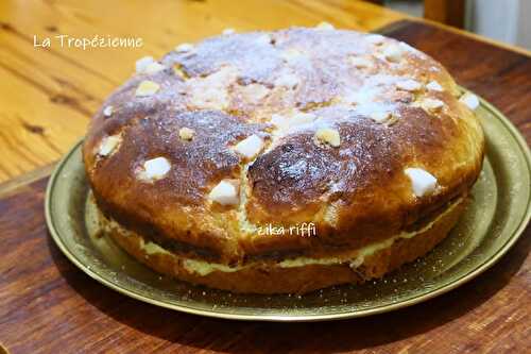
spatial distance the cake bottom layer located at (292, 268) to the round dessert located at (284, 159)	7 cm
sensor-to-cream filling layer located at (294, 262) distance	69 cm
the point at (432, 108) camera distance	74 cm
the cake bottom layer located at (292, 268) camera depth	69 cm
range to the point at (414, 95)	76 cm
